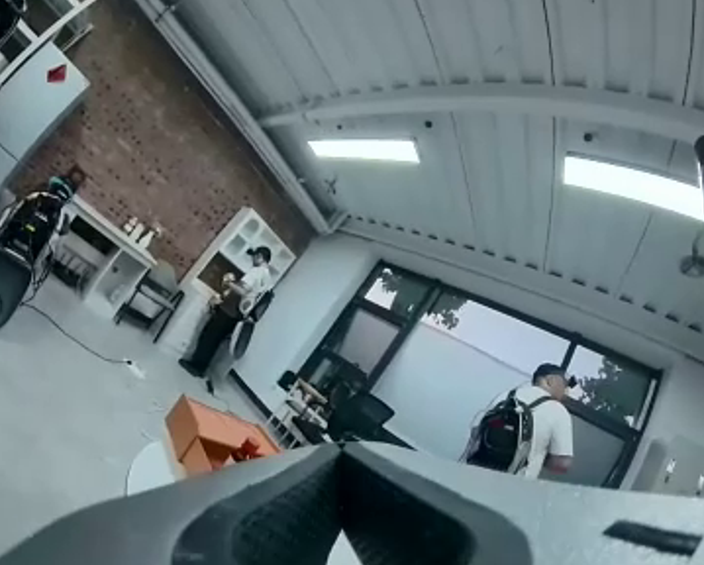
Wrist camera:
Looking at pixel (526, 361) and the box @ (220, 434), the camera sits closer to the box @ (220, 434).
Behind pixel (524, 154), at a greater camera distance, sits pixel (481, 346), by 3.7 ft.
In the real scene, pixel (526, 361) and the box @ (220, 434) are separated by 10.3 ft, point to point.
